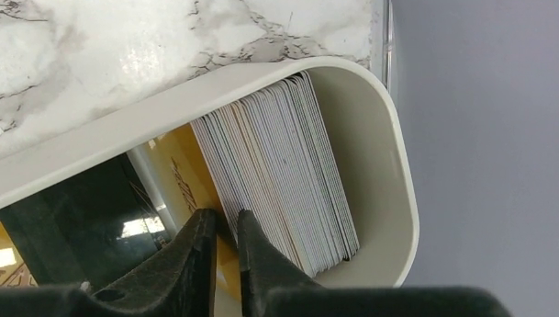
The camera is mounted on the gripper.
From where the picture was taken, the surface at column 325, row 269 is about 171 millimeters away.
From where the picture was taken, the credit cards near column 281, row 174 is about 149 millimeters away.
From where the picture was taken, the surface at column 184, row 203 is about 166 millimeters away.
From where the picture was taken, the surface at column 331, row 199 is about 162 millimeters away.
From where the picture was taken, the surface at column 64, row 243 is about 167 millimeters away.
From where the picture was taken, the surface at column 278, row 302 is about 33 millimeters away.
